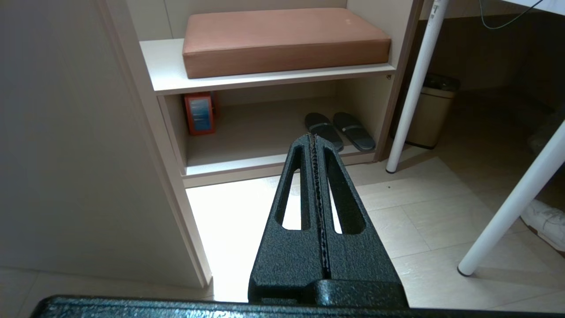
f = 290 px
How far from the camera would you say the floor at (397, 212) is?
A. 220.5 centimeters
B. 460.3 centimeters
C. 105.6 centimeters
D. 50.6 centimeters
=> C. 105.6 centimeters
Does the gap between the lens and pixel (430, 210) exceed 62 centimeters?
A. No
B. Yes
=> B. Yes
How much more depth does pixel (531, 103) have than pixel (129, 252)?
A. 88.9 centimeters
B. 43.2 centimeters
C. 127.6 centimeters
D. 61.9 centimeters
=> A. 88.9 centimeters
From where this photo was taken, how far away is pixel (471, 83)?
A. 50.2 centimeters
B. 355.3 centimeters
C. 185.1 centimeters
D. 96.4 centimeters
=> C. 185.1 centimeters
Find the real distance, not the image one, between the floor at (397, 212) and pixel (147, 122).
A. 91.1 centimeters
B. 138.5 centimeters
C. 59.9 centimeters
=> A. 91.1 centimeters
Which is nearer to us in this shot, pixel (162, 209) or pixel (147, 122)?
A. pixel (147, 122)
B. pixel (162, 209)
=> A. pixel (147, 122)
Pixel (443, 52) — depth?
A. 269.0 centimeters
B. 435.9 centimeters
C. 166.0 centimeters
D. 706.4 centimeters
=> C. 166.0 centimeters
